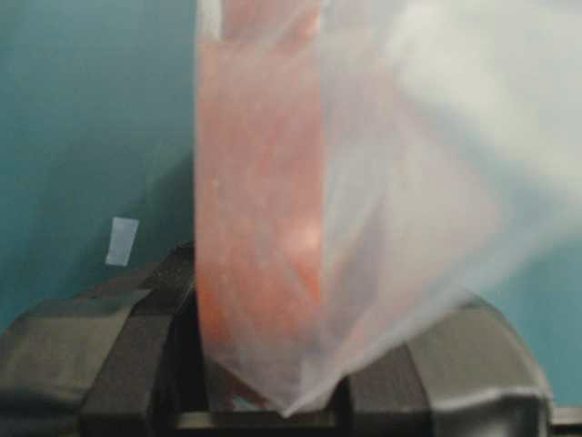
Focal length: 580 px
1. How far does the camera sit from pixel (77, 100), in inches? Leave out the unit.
8.8
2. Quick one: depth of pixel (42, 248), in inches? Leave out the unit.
7.7
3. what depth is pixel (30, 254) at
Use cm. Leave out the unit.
19.5
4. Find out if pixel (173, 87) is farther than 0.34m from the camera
nope
